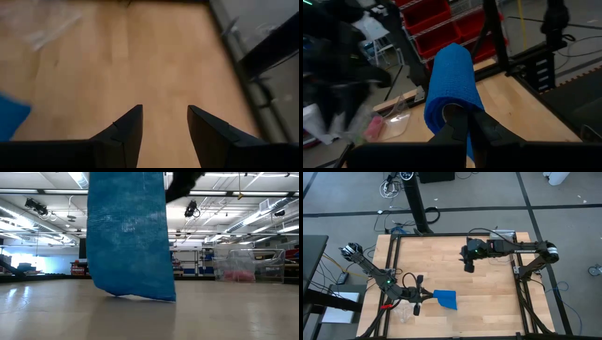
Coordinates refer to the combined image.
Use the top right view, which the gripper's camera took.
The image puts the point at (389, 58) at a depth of 4.87 m.
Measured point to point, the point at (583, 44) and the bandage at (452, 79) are 2.67 m apart.
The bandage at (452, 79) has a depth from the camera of 0.11 m.
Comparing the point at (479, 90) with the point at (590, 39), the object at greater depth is the point at (590, 39).
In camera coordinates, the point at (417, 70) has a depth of 0.62 m.
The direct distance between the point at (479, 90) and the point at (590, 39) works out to 2.40 m.
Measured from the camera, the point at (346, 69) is 0.25 m away.
